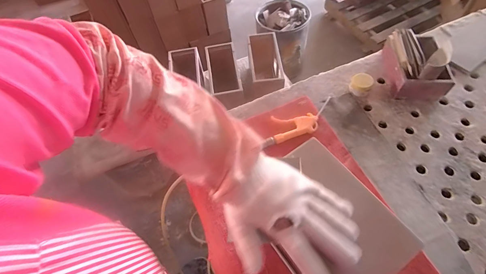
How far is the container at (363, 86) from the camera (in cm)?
78.0
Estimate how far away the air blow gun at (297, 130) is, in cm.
74.4
